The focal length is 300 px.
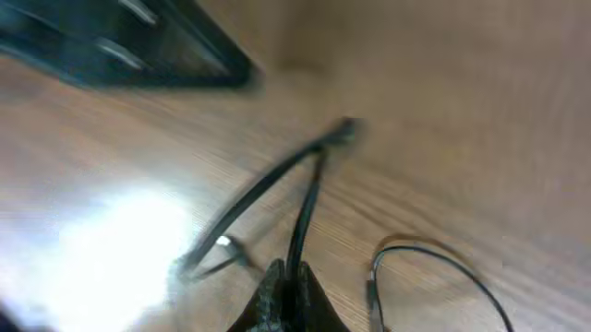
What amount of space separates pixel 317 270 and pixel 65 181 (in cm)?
31.2

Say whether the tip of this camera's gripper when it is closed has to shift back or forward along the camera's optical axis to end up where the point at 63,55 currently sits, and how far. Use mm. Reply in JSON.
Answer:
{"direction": "forward", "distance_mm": 27}

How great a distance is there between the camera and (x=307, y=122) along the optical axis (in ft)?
0.826

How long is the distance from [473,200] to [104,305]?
373 mm

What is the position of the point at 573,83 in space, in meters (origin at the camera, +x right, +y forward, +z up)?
(0.182, 0.193, 0.053)

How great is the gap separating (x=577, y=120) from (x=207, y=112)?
282 millimetres

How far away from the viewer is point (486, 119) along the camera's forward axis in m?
0.209

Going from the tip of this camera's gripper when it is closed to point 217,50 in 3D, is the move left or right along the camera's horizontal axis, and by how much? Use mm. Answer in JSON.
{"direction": "left", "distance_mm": 37}

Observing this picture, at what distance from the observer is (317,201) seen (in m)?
0.248

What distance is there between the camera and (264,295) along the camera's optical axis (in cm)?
6.9

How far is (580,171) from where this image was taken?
0.625 ft

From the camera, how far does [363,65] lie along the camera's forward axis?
0.238 metres

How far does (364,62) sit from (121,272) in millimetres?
319

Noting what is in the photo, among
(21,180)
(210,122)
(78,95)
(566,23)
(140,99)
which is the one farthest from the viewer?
(21,180)

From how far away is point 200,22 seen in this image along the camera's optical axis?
14.0cm

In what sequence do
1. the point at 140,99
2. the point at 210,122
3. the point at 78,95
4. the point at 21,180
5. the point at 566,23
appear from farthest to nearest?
the point at 21,180
the point at 78,95
the point at 140,99
the point at 210,122
the point at 566,23

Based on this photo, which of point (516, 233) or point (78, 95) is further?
point (78, 95)

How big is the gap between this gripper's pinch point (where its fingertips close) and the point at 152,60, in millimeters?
112

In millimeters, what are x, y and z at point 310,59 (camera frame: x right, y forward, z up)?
(15, 252, 89)

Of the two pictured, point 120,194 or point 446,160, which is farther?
point 120,194

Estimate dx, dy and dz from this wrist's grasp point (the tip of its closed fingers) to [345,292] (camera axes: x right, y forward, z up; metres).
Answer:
(0.042, 0.143, -0.067)

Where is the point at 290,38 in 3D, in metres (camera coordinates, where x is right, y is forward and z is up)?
(-0.002, 0.259, 0.110)

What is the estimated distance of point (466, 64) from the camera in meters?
0.213

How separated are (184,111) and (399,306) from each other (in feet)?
0.839

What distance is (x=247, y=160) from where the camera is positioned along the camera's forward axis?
0.270m

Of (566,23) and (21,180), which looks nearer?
(566,23)

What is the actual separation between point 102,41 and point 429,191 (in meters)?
0.217
